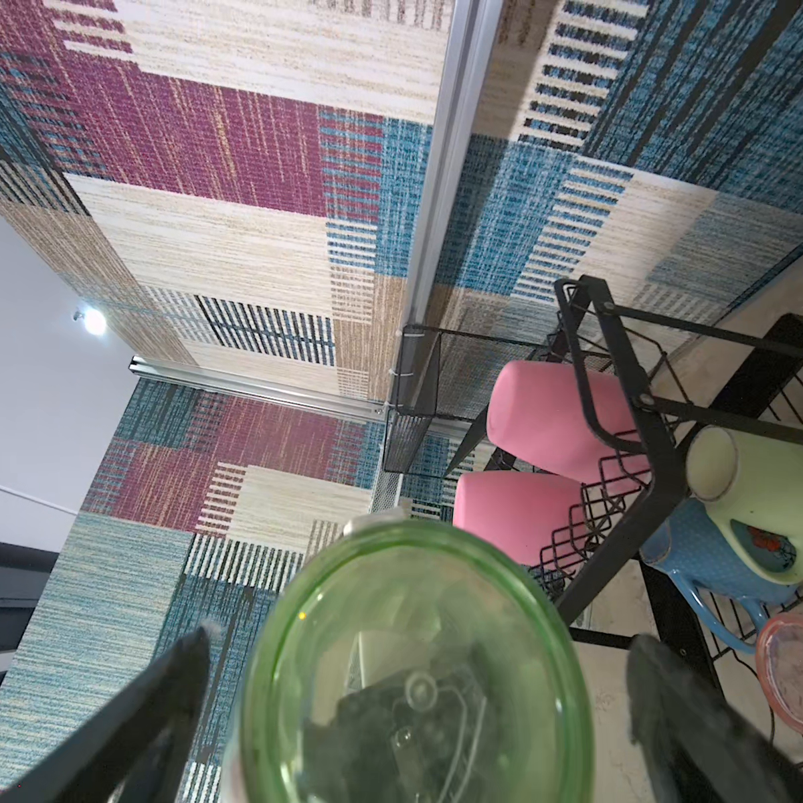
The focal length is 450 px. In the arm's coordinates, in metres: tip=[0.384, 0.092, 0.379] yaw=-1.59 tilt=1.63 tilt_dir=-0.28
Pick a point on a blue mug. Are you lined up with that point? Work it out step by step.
Blue mug: pixel (699, 566)
Going straight down, the gripper lands at: (420, 655)
Error right in the image ≈ -0.081 m (as if seen from straight overhead; perspective puts the point's pixel right of the landing spot)
Error up in the image ≈ 0.264 m
Image right, in the arm's axes = (cos(yaw), sin(yaw)) = (cos(-1.59), sin(-1.59)) = (-0.019, -1.000)
Image up, in the arm's axes = (-sin(yaw), cos(yaw)) = (1.000, -0.019)
Move = error right * image right + error up * image up = -0.081 * (-0.019, -1.000) + 0.264 * (1.000, -0.019) = (0.266, 0.076) m
New position = tip + move = (0.384, 0.092) + (0.266, 0.076) = (0.650, 0.168) m
Distance to move = sqrt(0.266^2 + 0.076^2) = 0.277 m
Lined up (within 0.02 m)? 0.277 >= 0.02, so no
